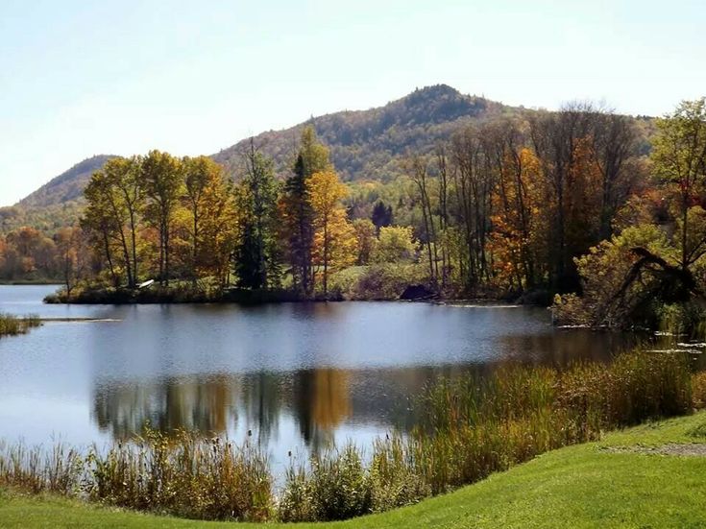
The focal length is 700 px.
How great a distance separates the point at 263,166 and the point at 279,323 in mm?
27587

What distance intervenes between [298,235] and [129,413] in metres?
47.8

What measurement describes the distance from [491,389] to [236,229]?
54.1 metres

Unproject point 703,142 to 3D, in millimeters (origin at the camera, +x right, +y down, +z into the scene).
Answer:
(17912, -6234, 35894)

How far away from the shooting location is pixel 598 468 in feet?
36.2

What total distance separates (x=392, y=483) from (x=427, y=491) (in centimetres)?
70

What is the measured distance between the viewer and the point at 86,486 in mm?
14027

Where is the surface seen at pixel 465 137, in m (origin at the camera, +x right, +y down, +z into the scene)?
(10.15, -11.45, 63.46)

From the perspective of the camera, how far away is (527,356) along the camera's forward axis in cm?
2959

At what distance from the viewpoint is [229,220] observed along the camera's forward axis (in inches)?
2776

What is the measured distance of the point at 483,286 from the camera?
6334 cm

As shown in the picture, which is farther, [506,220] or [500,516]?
[506,220]

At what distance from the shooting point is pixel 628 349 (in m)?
29.0

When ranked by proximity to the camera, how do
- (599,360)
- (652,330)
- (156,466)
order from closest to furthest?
1. (156,466)
2. (599,360)
3. (652,330)

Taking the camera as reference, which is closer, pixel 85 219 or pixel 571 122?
pixel 571 122

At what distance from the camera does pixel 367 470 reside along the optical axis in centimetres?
1449

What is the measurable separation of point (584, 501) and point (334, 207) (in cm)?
6204

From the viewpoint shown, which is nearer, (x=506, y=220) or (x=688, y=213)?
(x=688, y=213)

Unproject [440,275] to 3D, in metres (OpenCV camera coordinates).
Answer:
(8.52, 1.03, 68.49)

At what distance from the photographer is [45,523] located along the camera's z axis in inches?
426

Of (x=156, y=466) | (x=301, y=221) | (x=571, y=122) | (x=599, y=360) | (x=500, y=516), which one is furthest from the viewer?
(x=301, y=221)

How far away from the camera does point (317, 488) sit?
1312cm

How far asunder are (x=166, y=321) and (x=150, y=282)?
2297cm
